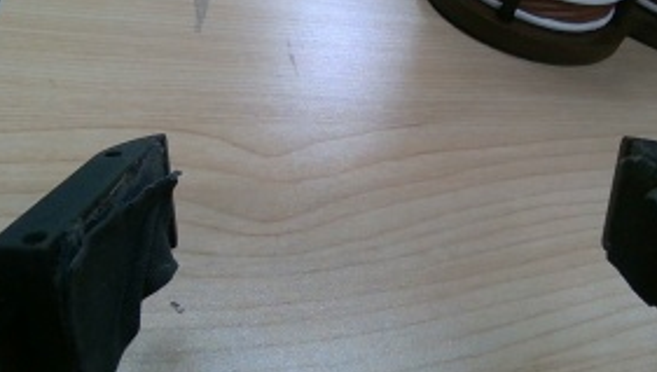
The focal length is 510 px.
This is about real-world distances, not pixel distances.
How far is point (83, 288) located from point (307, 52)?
150 millimetres

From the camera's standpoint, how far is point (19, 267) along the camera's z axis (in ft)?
0.209

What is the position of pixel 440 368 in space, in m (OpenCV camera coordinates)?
(0.027, 0.044, 0.126)

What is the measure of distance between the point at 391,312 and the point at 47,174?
0.101 m

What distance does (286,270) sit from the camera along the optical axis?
0.444 feet

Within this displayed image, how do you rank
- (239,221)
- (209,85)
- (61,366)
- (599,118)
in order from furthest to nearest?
(599,118), (209,85), (239,221), (61,366)

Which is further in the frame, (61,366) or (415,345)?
(415,345)

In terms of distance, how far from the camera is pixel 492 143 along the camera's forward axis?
7.23 inches

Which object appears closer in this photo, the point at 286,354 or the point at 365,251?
the point at 286,354

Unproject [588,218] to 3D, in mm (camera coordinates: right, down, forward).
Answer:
(86, 11, 167)

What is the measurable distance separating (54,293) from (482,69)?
19.2cm

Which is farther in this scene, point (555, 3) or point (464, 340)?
point (555, 3)

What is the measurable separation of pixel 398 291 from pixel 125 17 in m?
0.146

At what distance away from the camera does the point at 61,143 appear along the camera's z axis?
14.9 cm

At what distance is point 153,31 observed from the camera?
19.1 centimetres

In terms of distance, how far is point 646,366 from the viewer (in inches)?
5.33

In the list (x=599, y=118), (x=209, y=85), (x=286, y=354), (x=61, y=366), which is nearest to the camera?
(x=61, y=366)

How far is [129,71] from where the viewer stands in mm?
174

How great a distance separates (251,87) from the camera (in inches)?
7.10

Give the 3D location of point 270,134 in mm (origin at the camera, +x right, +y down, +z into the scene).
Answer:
(-19, -17, 167)

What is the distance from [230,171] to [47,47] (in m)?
0.083

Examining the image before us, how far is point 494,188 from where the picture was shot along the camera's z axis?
0.554 feet

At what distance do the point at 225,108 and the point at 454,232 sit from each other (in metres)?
0.085
